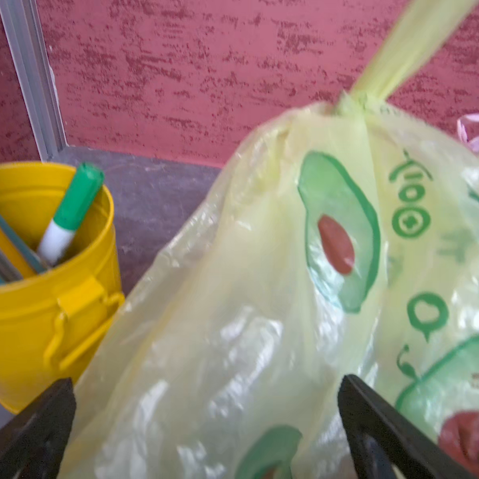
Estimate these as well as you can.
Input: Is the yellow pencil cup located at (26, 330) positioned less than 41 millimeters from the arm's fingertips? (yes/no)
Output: No.
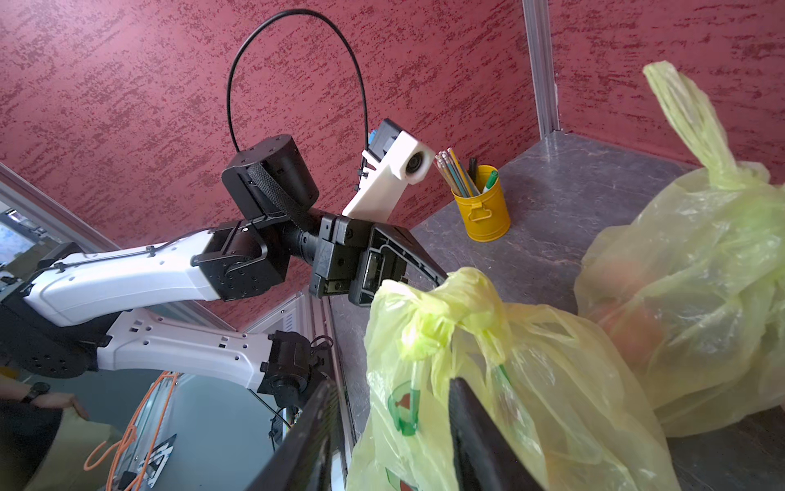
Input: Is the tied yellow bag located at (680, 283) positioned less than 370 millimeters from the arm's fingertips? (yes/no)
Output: Yes.
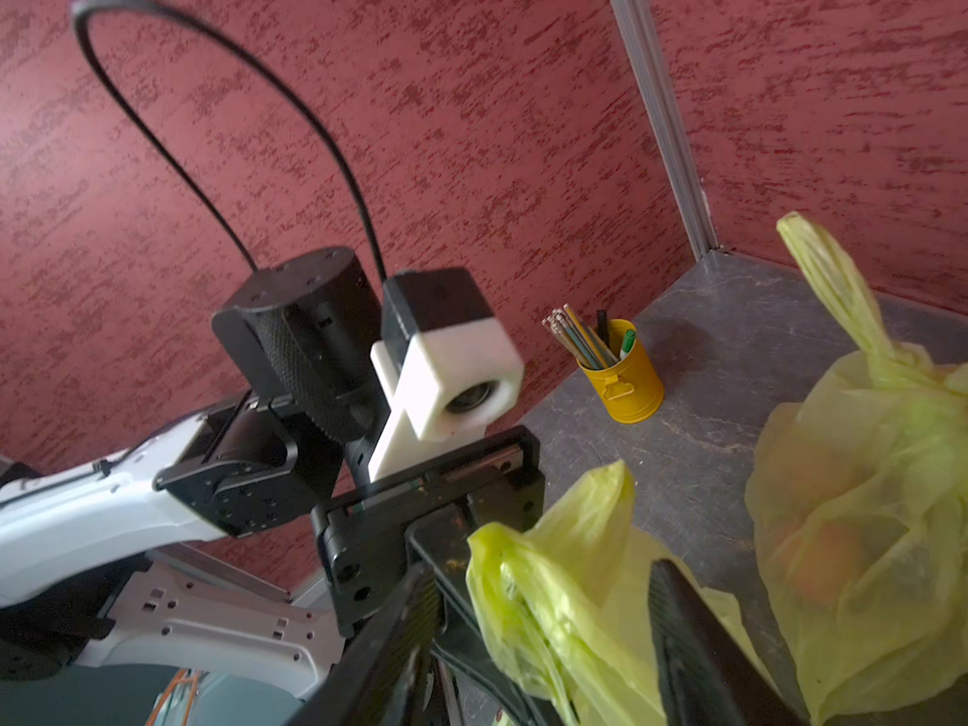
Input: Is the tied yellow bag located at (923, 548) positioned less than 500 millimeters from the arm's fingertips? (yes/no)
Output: Yes.
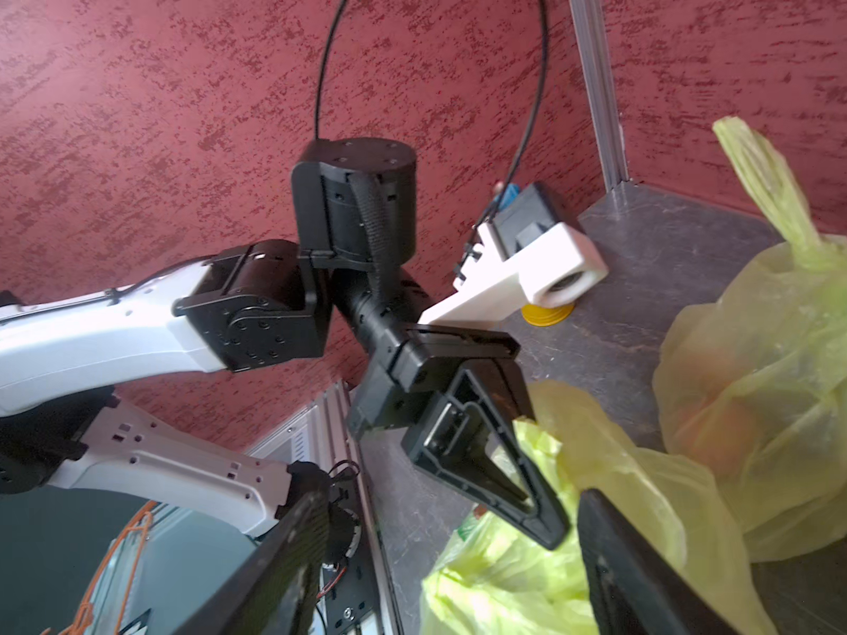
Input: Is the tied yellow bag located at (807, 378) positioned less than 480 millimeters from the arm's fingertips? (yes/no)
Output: Yes.
